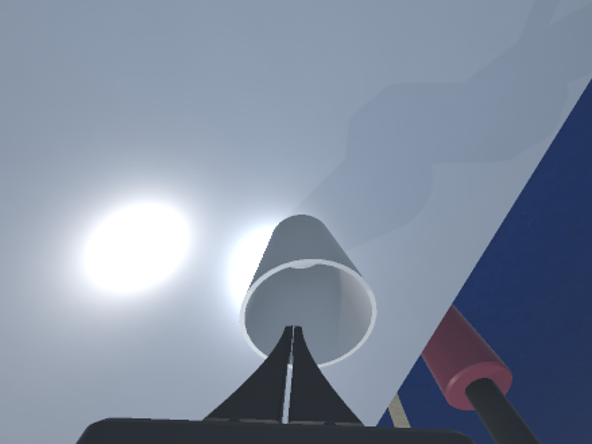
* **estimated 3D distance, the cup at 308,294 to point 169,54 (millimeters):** 222
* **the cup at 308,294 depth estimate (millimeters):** 246
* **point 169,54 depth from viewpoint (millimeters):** 214
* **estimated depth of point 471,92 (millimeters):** 228
